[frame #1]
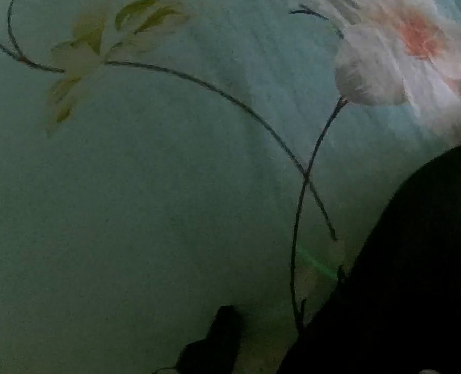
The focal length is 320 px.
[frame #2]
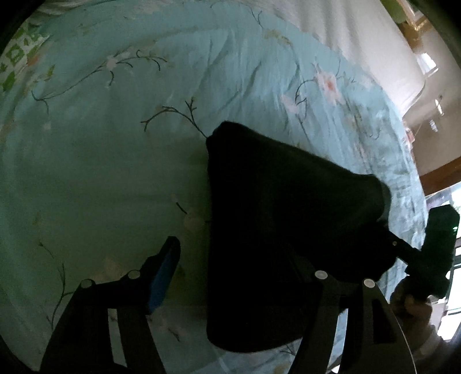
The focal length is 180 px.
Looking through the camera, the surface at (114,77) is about 0.144 m away.
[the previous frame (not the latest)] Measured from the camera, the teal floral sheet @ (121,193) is 0.122 m away.
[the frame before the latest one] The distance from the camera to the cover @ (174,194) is 0.119 m.
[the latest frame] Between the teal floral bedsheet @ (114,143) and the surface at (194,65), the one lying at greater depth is the surface at (194,65).
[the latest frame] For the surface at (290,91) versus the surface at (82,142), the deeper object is the surface at (290,91).
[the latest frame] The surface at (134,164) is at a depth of 0.139 m.
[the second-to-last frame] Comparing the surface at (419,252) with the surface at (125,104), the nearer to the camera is the surface at (419,252).
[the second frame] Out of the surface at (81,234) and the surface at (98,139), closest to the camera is the surface at (81,234).
